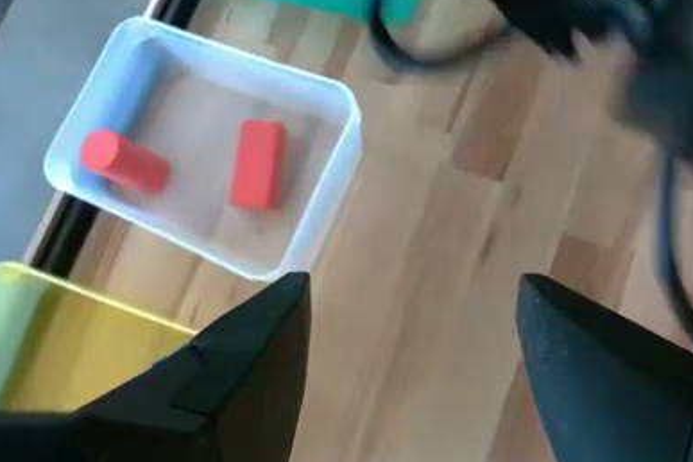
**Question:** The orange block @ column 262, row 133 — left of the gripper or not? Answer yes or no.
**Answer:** Yes

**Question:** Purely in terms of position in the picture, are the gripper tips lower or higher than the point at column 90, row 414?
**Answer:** Higher

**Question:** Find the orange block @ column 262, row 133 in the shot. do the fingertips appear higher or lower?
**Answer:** Lower

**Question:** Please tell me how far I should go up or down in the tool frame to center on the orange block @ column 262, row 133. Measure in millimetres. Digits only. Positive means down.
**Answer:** 36

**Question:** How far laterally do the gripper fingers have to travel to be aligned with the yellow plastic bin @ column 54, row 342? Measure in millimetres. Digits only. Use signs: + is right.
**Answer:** -236

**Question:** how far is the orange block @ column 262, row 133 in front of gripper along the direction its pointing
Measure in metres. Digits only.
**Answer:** 0.29

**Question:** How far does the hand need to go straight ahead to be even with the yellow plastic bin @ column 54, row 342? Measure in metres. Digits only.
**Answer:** 0.25

